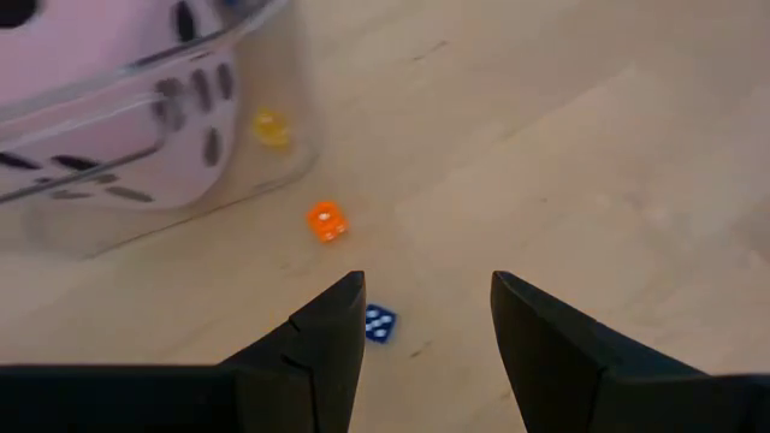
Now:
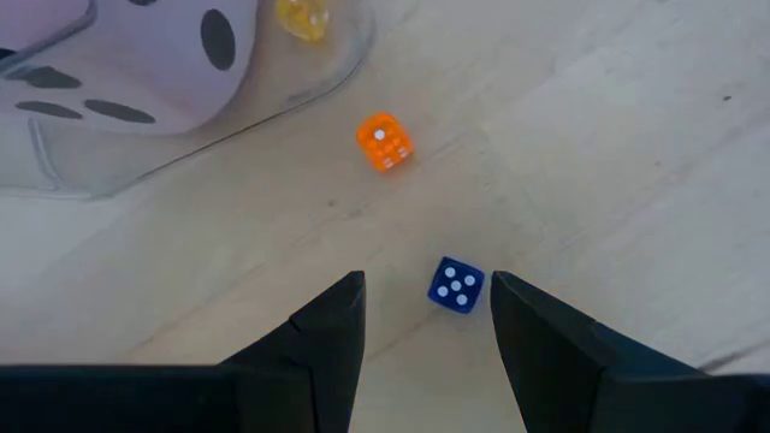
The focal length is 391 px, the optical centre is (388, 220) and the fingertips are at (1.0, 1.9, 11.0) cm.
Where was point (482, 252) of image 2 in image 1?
[395, 299]
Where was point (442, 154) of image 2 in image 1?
[369, 231]
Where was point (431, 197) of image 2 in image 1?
[360, 261]
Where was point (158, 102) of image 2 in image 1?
[163, 188]
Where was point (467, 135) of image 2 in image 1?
[386, 218]
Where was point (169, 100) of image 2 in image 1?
[170, 187]
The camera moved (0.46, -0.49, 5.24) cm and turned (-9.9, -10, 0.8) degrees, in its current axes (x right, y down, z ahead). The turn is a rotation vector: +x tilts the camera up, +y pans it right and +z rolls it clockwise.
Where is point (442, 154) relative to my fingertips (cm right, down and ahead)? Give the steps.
In image 1: (369, 231)
Lens distortion: small
With the camera's turn undone = (369, 231) rotated by (9.9, 10, -0.8) degrees = (438, 162)
Disparity in y = 162 - 154 = 8 px, too small to triangulate
Estimated depth ~ 13.3 cm
Right of the camera = (x - centre x) * depth / focal length = (442 - 388) * 13.3 / 391 = 1.8 cm
Down from the camera = (y - centre y) * depth / focal length = (154 - 220) * 13.3 / 391 = -2.2 cm
Offset = (right, down, depth) - fingertips = (1.8, -2.2, 13.3) - (1.0, 1.9, 11.0) = (0.8, -4.1, 2.3) cm
Would closing now pinch that exact spot? no
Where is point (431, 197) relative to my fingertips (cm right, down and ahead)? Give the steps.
In image 1: (360, 261)
Lens distortion: small
With the camera's turn undone = (360, 261) rotated by (9.9, 10, -0.8) degrees = (429, 193)
Disparity in y = 193 - 197 = -4 px, too small to triangulate
Estimated depth ~ 13.2 cm
Right of the camera = (x - centre x) * depth / focal length = (431 - 388) * 13.2 / 391 = 1.5 cm
Down from the camera = (y - centre y) * depth / focal length = (197 - 220) * 13.2 / 391 = -0.8 cm
Offset = (right, down, depth) - fingertips = (1.5, -0.8, 13.2) - (1.0, 1.9, 11.0) = (0.5, -2.7, 2.2) cm
Would closing now pinch that exact spot? no
